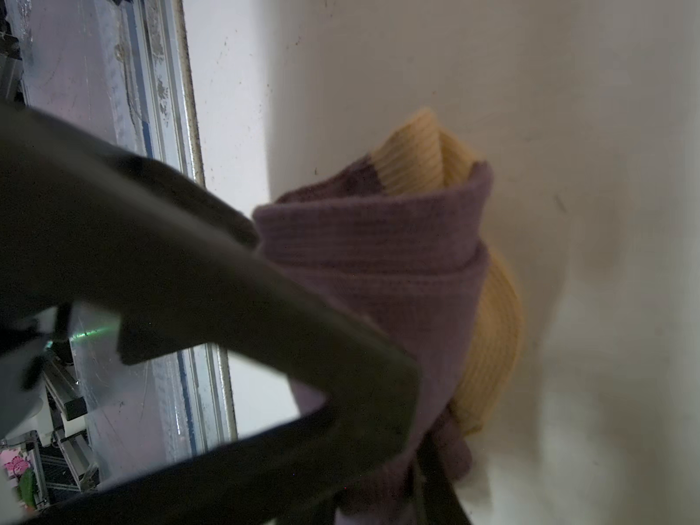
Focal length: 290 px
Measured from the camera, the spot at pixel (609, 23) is 6.1 cm away.
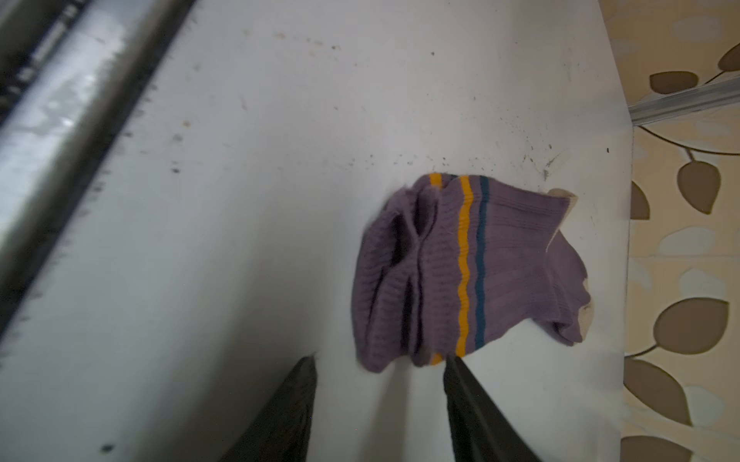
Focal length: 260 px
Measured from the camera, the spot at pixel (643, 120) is 60.3 cm away.
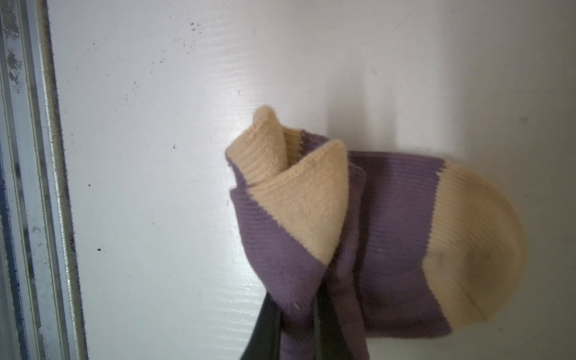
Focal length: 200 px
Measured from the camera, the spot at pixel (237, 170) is 6.5 cm away.
